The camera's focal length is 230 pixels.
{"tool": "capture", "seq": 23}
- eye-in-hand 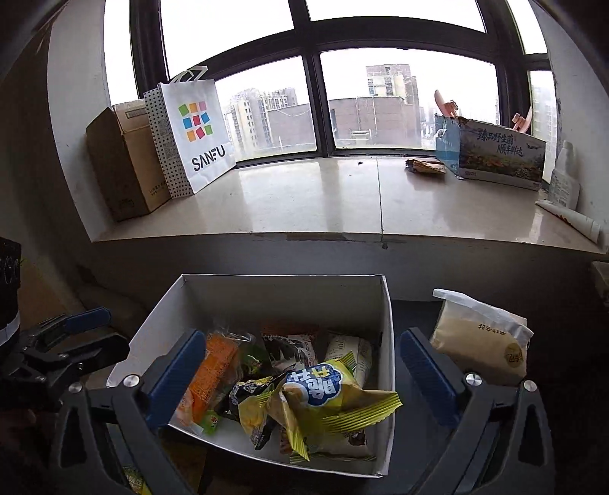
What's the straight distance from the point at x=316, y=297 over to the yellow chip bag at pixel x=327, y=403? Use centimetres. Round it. About 16 cm
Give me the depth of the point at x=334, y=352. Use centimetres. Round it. About 26 cm
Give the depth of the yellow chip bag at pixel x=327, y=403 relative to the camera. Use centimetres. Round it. About 14 cm
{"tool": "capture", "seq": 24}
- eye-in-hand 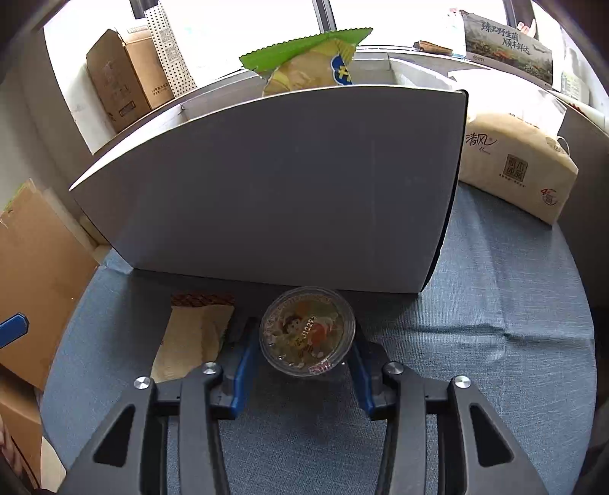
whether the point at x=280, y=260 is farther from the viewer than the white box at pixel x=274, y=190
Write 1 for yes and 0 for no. 1
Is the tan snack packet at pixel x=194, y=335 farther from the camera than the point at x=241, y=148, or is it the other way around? The tan snack packet at pixel x=194, y=335
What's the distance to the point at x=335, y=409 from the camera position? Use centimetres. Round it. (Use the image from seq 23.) About 14 cm
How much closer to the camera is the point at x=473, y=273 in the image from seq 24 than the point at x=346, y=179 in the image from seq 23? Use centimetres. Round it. 39 cm
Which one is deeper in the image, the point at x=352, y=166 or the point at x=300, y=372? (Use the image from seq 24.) The point at x=300, y=372
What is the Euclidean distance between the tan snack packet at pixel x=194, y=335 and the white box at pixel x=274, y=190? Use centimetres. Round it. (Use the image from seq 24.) About 10 cm
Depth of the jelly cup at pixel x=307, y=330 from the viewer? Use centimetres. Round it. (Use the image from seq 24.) About 11 cm
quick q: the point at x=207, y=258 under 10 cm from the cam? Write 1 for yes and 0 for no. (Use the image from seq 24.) 0
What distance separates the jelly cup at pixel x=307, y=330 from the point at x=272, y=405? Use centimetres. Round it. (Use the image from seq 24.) About 5 cm
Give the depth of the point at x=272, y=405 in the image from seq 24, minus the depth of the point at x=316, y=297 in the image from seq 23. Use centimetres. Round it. -17 cm
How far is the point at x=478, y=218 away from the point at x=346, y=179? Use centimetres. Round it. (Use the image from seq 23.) About 31 cm
